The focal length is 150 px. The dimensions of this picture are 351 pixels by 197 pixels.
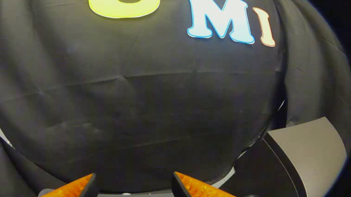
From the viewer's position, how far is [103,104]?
0.55 meters

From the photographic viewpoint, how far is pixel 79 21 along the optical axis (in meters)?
0.41

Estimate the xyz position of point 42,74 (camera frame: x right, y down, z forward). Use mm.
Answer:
(-461, -120, 381)

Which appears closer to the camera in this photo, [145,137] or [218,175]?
[145,137]

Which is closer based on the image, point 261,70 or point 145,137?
point 145,137

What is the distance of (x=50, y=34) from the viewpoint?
364 mm

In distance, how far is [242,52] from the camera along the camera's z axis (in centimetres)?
69.7

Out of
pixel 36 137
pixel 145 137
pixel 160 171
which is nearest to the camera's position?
pixel 36 137

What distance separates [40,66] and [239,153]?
1.32 metres

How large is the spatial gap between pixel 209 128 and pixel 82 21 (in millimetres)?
820

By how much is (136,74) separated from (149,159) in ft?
1.59

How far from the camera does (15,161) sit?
12.09 inches

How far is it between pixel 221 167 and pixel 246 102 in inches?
22.47

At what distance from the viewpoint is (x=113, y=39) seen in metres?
0.51

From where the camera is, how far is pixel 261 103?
870 millimetres

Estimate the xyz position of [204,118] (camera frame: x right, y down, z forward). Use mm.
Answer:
(151, 114, 755)

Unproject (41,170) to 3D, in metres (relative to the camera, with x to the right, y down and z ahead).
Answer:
(-0.590, 0.372, 0.401)

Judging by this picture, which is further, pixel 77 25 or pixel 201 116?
pixel 201 116

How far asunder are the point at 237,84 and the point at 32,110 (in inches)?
37.26

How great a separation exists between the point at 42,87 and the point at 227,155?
44.97 inches

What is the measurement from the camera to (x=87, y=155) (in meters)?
0.54

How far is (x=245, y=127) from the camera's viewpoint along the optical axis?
0.91 m

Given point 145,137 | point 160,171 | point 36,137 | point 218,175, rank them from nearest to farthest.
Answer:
point 36,137
point 145,137
point 160,171
point 218,175
